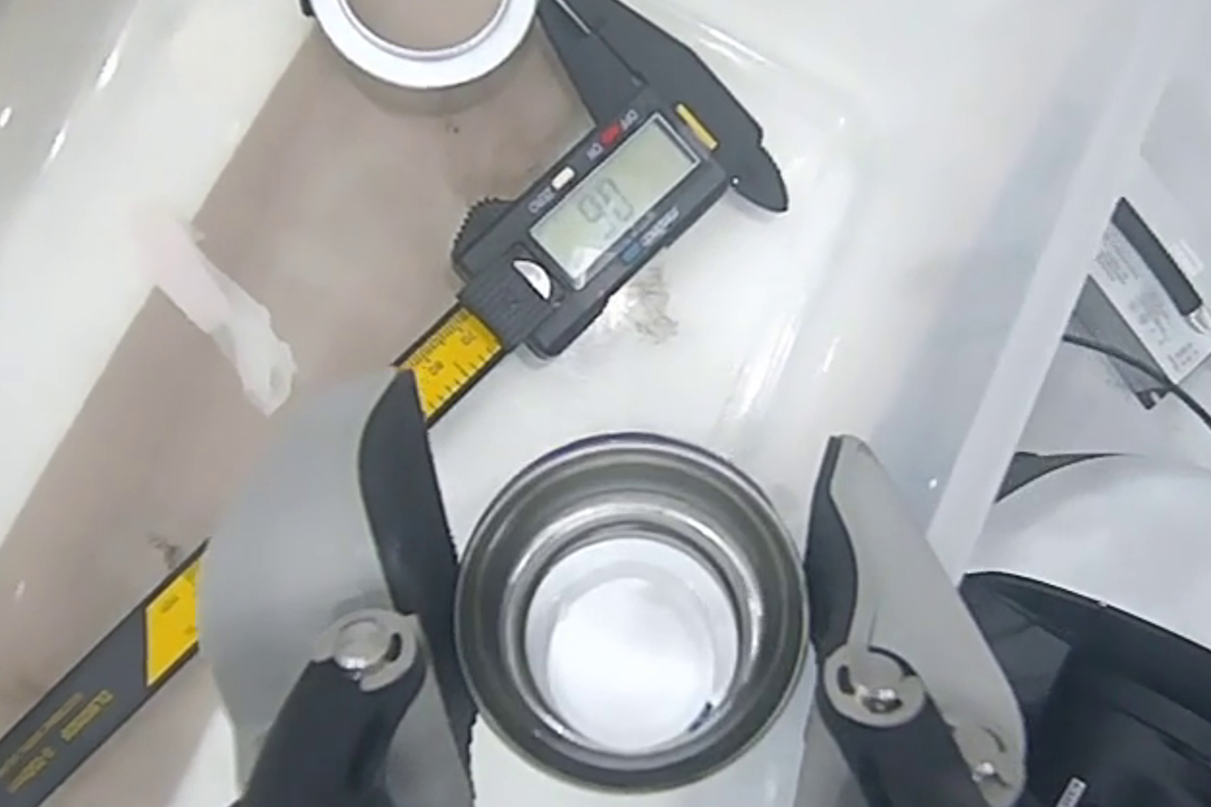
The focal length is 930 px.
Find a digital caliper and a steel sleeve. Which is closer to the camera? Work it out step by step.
Digital caliper: pixel (605, 195), depth ≈ 20.5 cm
Steel sleeve: pixel (518, 649), depth ≈ 11.3 cm
Compare the depths: 11.3 < 20.5
Closer: steel sleeve
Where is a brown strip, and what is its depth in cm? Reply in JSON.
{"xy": [180, 400], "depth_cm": 20.7}
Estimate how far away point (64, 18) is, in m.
0.189
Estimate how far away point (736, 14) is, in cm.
22.4
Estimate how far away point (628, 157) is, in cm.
20.6
